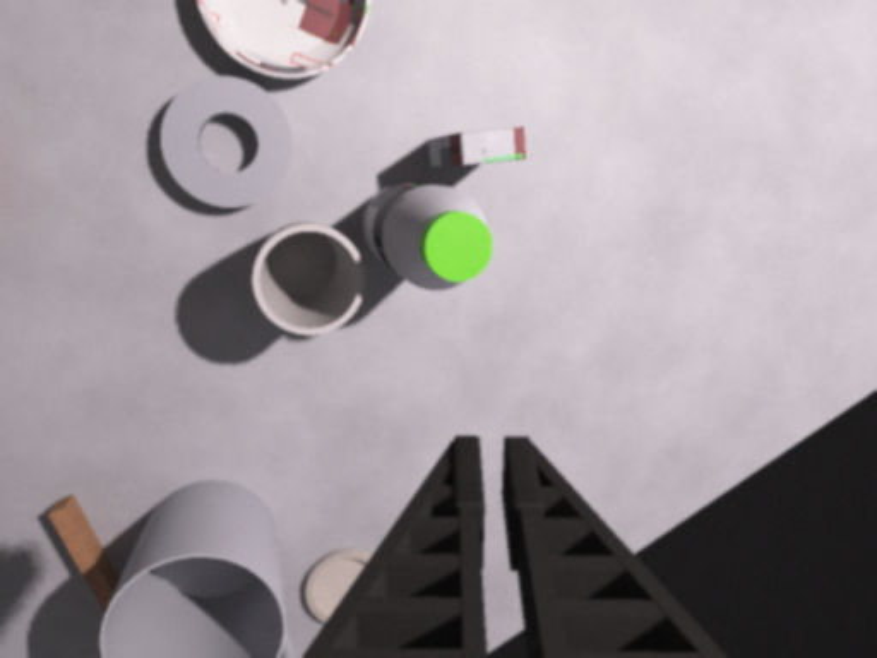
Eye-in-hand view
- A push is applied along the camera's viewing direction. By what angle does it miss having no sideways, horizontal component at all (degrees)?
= 17
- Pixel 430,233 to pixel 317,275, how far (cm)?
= 14.2
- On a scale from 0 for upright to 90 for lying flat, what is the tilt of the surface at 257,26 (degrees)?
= 90
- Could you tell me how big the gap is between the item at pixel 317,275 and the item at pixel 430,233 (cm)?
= 1.2
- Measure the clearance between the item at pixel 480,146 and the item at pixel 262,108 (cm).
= 8.1
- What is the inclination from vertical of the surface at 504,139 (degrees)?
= 89
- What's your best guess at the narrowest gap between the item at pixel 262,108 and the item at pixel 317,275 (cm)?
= 1.9
